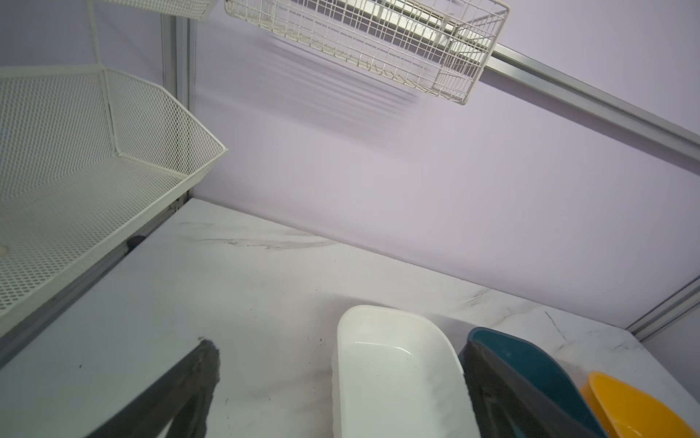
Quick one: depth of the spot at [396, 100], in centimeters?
42.9cm
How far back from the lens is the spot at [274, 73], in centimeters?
41.9cm
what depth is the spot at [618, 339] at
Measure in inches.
23.5in
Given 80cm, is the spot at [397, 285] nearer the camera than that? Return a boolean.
true
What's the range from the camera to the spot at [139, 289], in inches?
12.8in
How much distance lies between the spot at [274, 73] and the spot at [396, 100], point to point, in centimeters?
21.3cm
